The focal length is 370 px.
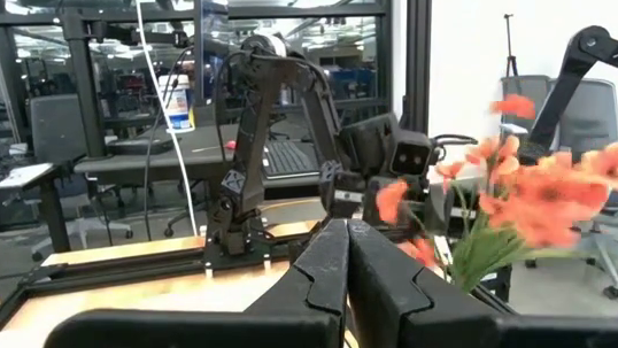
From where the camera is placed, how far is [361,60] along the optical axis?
159.33 inches

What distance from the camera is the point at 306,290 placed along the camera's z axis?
0.214ft

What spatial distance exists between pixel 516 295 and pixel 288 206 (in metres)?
1.744

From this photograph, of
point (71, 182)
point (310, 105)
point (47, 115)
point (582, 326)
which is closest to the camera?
point (582, 326)

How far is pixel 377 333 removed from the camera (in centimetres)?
7.2

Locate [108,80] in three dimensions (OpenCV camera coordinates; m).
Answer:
(-1.784, -0.828, 3.239)

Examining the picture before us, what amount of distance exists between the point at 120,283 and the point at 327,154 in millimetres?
458

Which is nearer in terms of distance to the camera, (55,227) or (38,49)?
(55,227)

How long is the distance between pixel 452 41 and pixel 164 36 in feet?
8.985

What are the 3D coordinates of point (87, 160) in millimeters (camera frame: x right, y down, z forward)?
(-645, -40, 1061)

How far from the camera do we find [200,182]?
3.528ft

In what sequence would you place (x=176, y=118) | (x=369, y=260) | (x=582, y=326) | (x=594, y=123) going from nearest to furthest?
(x=582, y=326) → (x=369, y=260) → (x=176, y=118) → (x=594, y=123)

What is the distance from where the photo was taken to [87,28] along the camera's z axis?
0.996 meters

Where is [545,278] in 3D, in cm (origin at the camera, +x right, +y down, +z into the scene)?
(143.4, 63.5, 227.5)

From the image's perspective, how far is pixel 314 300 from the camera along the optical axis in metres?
0.061

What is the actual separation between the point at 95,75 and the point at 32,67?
2882 mm

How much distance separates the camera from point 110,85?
324.8 cm

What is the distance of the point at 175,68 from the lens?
4.264 ft

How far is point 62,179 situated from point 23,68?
159.2 cm

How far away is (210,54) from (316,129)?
69.8cm

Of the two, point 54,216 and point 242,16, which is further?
point 242,16

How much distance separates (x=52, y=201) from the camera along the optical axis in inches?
80.86

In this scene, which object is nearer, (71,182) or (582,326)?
(582,326)
